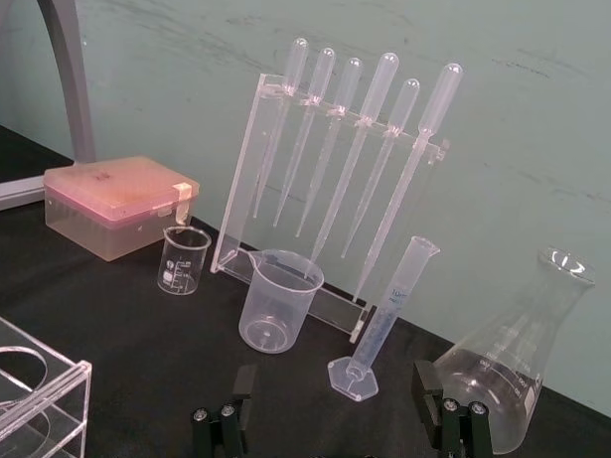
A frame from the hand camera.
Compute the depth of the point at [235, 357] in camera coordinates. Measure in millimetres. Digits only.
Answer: 297
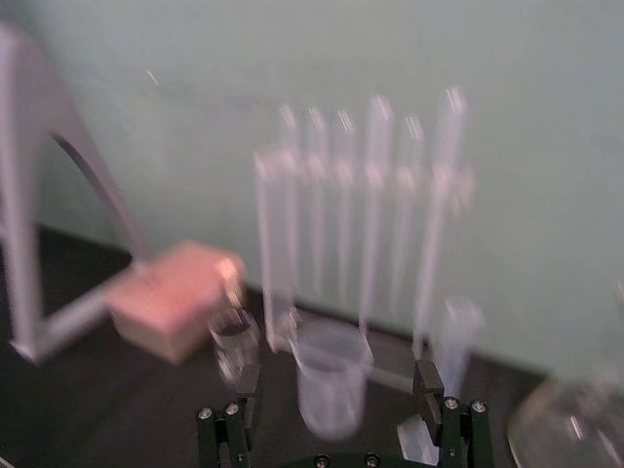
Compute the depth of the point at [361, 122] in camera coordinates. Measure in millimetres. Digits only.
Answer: 582
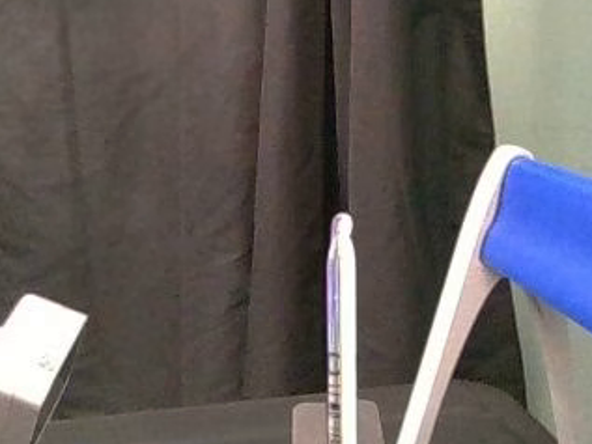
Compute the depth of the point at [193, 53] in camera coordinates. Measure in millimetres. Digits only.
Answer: 1098
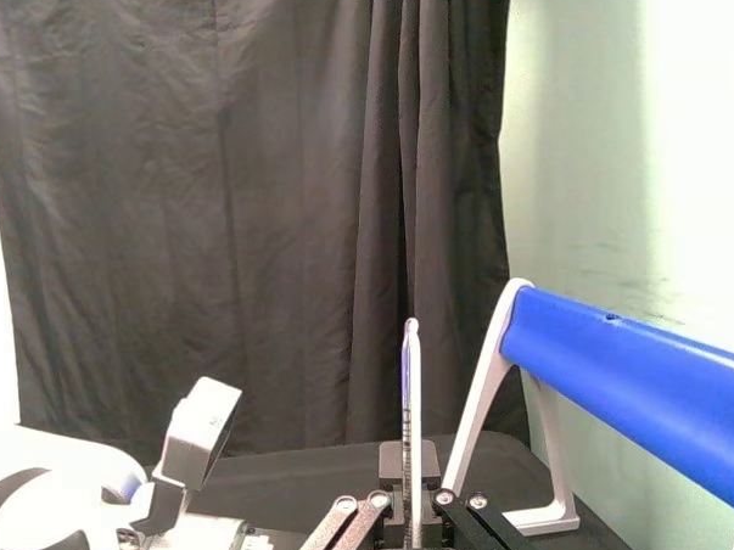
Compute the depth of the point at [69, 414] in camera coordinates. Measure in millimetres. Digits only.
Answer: 1366
